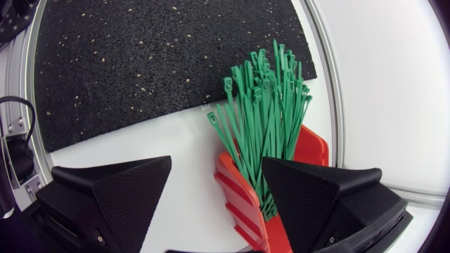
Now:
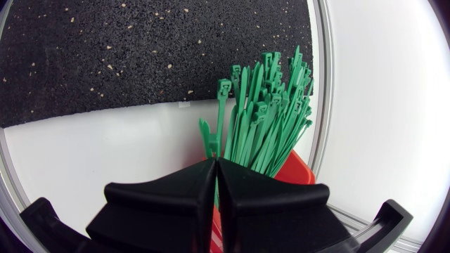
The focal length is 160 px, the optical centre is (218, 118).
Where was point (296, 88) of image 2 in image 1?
[283, 71]
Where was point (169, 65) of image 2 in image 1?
[187, 79]
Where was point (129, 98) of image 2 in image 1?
[162, 109]
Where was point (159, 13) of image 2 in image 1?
[169, 43]
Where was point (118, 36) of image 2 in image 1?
[144, 66]
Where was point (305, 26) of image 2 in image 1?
[293, 18]
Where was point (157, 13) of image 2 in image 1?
[168, 43]
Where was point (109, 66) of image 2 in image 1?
[142, 88]
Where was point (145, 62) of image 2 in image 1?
[169, 81]
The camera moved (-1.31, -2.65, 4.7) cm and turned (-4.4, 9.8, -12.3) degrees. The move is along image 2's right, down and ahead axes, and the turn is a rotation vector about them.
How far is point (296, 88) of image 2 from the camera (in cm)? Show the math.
In image 1: (283, 71)
Lens distortion: too large to triangulate
Depth by eye ≈ 13.9 cm
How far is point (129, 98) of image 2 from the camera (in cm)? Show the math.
In image 1: (162, 109)
Lens distortion: too large to triangulate
Depth by eye ≈ 14.4 cm
